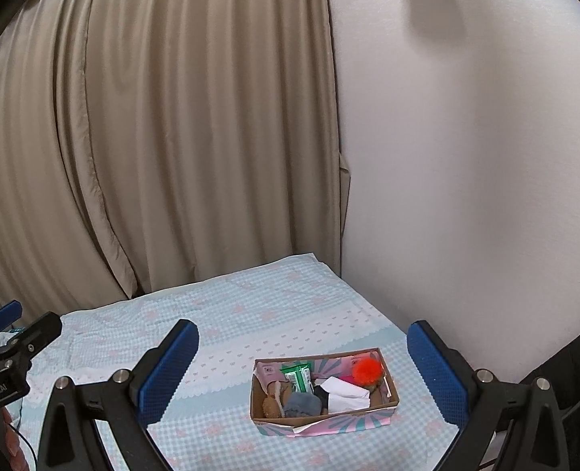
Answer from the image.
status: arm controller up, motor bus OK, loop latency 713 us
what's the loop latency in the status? 713 us
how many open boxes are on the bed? one
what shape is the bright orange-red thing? roughly round
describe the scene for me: An open box of small mixed items sits on a pale patterned bedspread, with dark gripper parts with blue pads in the foreground. Behind it are long beige curtains and a plain light wall.
Tell me how far it is between the wall at pixel (482, 202) and the cardboard box at pixel (324, 395). 61.8 centimeters
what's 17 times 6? 102
Is the distance from the camera to the bedspread at pixel (229, 323) smaller than the distance from the camera to the cardboard box at pixel (324, 395)? Write 1 for yes and 0 for no. 0
Camera distance of the spot at (324, 178)? 108.4 centimeters
Camera-to-wall at pixel (482, 202) range? 48.1 centimeters
